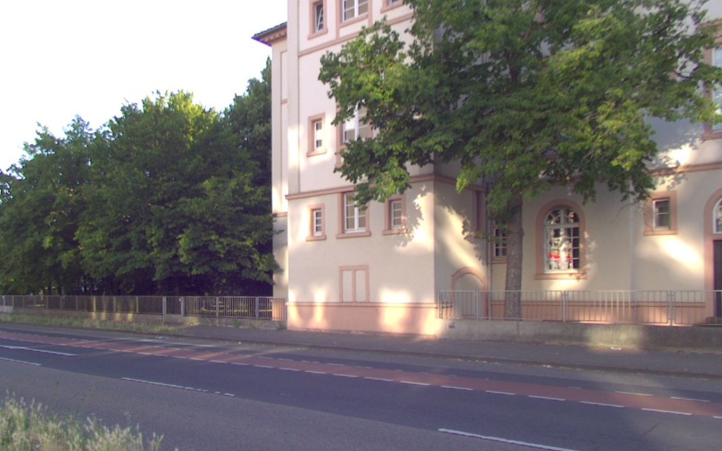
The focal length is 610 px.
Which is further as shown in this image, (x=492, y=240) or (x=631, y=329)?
(x=492, y=240)

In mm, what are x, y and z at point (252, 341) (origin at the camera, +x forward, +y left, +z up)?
(18678, 3360, -3499)

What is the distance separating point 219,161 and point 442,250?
13771 mm

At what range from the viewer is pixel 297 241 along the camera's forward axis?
2177cm

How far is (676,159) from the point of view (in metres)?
19.4

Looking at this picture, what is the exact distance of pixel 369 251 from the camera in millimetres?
20047

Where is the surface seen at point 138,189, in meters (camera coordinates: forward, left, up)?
(25.66, 9.58, 1.56)

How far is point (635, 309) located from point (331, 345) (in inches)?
355

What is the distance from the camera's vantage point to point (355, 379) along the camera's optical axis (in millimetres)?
10593

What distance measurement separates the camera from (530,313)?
68.1ft

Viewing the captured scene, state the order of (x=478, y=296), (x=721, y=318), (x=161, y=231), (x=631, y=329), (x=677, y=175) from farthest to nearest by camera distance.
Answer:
(x=161, y=231)
(x=478, y=296)
(x=677, y=175)
(x=721, y=318)
(x=631, y=329)

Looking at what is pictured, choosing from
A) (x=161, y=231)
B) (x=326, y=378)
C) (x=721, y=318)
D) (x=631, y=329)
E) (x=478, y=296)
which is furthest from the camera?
(x=161, y=231)

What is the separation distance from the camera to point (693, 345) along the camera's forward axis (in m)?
14.9

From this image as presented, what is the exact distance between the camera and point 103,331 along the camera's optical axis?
77.9 ft

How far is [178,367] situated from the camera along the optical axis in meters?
12.0

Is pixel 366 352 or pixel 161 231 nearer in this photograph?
pixel 366 352

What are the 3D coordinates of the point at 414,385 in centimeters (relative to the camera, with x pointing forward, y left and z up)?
(1009, -86, -253)

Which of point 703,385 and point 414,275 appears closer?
point 703,385

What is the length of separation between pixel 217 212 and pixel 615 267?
15.6 metres

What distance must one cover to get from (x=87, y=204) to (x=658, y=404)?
96.4 ft

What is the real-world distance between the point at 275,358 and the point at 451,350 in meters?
4.54

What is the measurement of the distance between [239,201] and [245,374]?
54.5 feet

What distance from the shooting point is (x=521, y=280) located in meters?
18.7
